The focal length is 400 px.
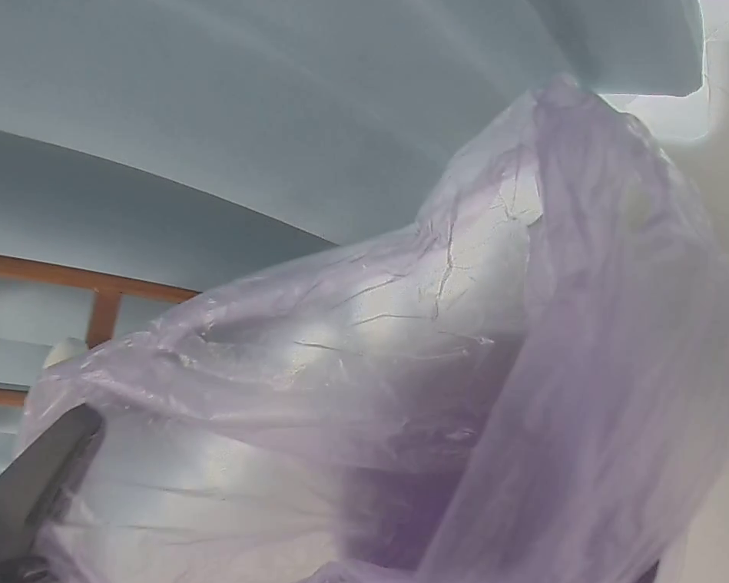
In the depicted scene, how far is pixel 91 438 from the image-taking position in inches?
4.87

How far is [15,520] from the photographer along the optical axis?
0.103 m

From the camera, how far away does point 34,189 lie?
313 mm

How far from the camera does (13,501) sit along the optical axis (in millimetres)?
105
